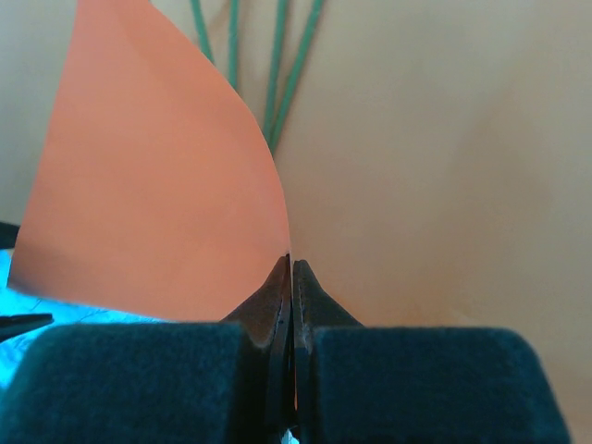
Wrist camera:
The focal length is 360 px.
camera distance: the spot at pixel [577, 221] less than the spot at pixel [282, 272]? (yes/no)

No

What's the depth of the spot at pixel [79, 335] in this frame? (in cm)

3.4

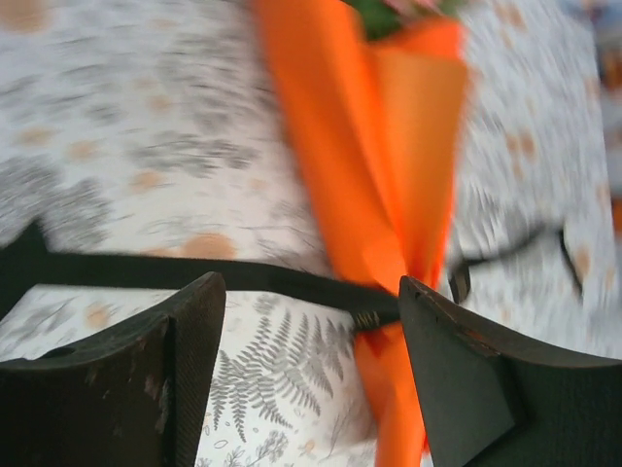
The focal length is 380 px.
camera distance: the spot at pixel [366, 441] less than the spot at pixel [394, 413]? (yes/no)

No

What's the depth of the spot at pixel [226, 157] in this frame? (in cm)

32.6

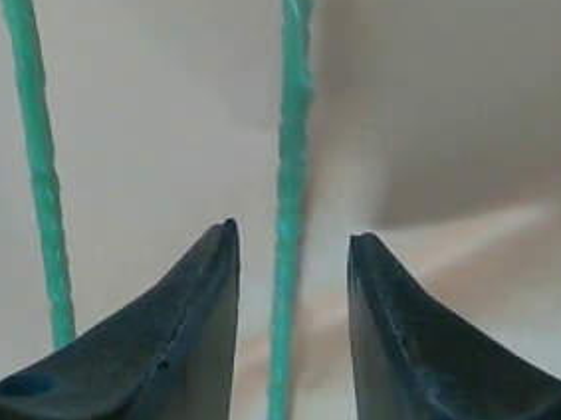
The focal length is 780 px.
camera distance: the spot at pixel [64, 361] less than the spot at pixel [339, 104]? (yes/no)

Yes

What's the depth of the spot at pixel [159, 149] in this frame? (in cm)

18.3

